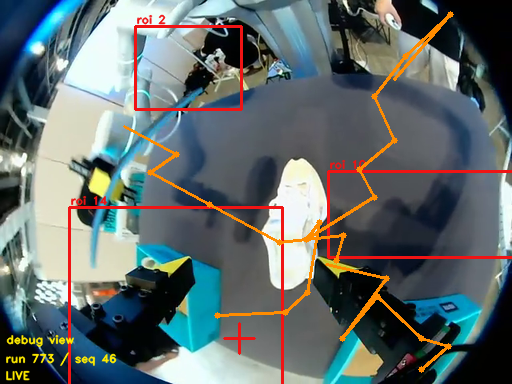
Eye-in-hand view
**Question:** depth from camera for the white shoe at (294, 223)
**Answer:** around 26.4 centimeters

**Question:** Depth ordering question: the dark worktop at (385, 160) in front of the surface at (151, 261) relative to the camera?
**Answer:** yep

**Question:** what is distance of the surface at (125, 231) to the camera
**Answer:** around 146.8 centimeters

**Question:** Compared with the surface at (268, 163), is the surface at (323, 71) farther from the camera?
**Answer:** yep

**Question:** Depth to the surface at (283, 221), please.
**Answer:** around 26.3 centimeters

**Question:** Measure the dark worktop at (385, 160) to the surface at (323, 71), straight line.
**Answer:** around 67.0 centimeters

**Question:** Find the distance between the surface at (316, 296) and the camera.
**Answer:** around 34.2 centimeters

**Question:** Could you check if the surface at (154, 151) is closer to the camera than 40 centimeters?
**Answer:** nope

